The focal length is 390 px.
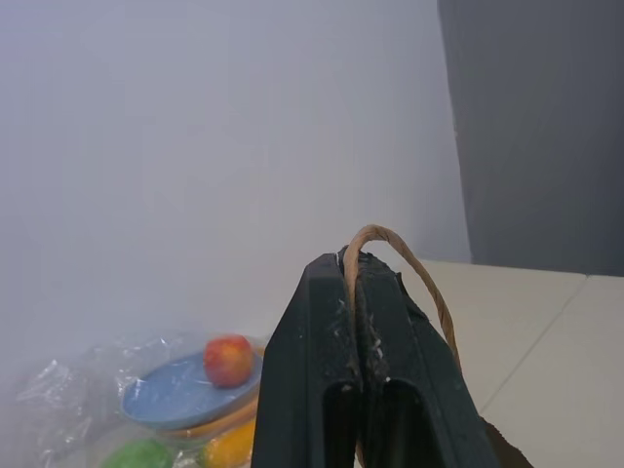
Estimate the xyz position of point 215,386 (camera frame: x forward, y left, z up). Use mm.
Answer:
(522, 131, -206)

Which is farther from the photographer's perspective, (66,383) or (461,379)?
(66,383)

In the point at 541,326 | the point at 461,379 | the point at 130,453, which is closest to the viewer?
the point at 461,379

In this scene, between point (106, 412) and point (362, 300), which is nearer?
point (362, 300)

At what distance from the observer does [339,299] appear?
70 millimetres

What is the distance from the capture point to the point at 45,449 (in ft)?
1.421

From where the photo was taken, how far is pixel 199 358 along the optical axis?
566 millimetres

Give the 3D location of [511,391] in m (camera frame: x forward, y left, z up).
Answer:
(0.477, -0.246, -0.195)

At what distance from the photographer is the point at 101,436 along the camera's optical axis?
0.449 meters

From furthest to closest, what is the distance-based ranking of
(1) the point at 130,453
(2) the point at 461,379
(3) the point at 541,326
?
(3) the point at 541,326, (1) the point at 130,453, (2) the point at 461,379

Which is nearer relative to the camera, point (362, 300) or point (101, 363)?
point (362, 300)

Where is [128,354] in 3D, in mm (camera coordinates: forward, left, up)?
(537, 258, -167)

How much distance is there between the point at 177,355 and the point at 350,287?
591 millimetres

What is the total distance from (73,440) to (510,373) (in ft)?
1.791

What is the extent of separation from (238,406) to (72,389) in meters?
0.201

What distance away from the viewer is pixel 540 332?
58.2 cm

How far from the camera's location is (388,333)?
6.4 cm

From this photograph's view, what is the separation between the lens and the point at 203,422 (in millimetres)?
463

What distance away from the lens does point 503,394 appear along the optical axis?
0.476 meters

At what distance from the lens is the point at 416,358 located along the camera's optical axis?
61 mm

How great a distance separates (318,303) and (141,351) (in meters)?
0.567

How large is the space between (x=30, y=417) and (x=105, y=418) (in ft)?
0.261
